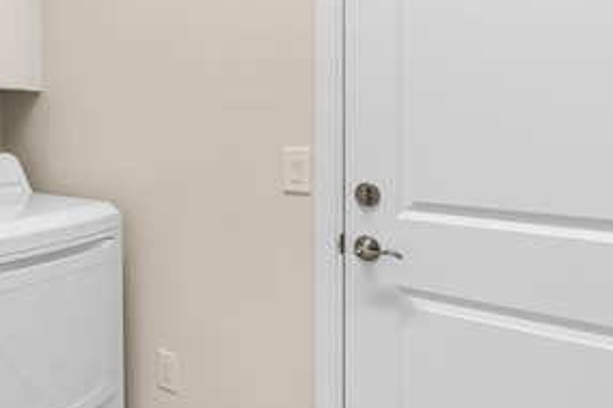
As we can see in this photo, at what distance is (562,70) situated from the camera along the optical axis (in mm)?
1397

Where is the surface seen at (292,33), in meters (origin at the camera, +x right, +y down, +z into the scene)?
(-0.04, -0.46, 1.65)

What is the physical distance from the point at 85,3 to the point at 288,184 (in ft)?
3.36

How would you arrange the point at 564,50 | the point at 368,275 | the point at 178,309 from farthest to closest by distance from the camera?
the point at 178,309, the point at 368,275, the point at 564,50

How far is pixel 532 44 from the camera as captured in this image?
141 cm

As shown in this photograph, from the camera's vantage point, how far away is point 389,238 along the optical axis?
63.5 inches

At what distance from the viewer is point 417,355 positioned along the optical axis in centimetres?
162

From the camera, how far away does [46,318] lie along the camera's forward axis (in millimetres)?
1655

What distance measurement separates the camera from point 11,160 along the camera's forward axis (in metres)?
2.14

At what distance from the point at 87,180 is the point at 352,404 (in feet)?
3.72

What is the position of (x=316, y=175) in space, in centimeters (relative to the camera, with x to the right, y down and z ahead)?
(1, -8, 166)

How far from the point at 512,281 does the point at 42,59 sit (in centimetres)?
173

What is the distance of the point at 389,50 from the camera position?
1.54m

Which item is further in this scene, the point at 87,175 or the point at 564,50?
the point at 87,175

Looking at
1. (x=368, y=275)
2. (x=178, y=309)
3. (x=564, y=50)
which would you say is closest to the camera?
(x=564, y=50)

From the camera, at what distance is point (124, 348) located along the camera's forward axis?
2095 millimetres

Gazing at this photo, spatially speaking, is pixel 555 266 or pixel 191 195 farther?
pixel 191 195

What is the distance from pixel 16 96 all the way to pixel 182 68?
2.97 feet

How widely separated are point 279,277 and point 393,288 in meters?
0.32

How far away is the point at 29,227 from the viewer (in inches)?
62.2

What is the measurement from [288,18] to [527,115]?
0.62 meters

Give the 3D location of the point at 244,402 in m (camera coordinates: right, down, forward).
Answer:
(-0.20, 0.57, 1.89)
